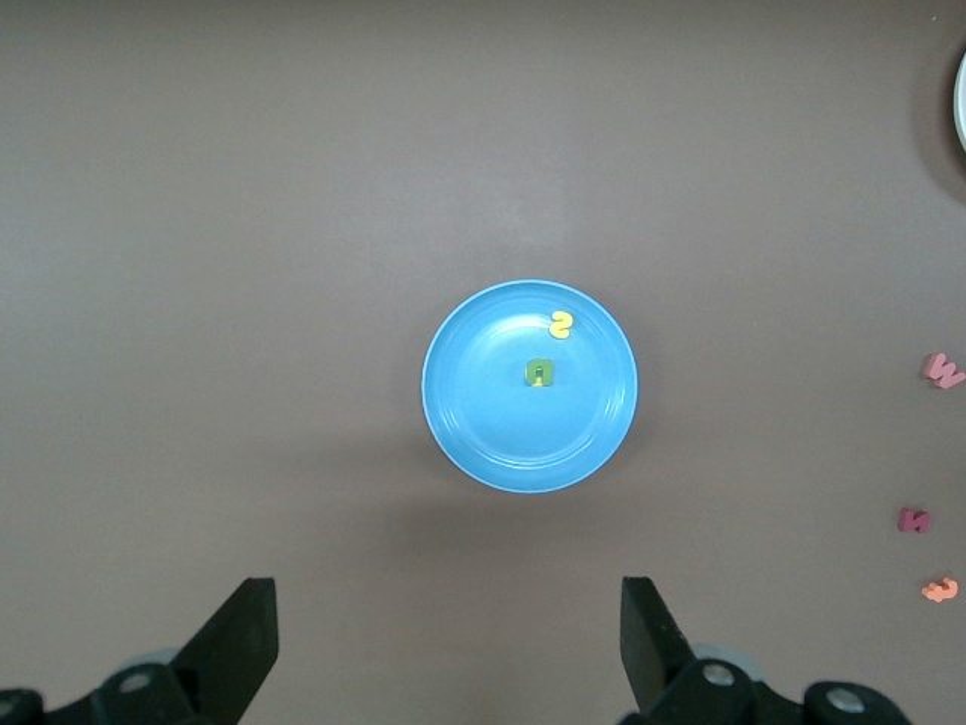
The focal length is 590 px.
Width across the blue plate, please. In cm, please.
19.5
From this vantage point, how far off is the blue plate, in cm?
55.2
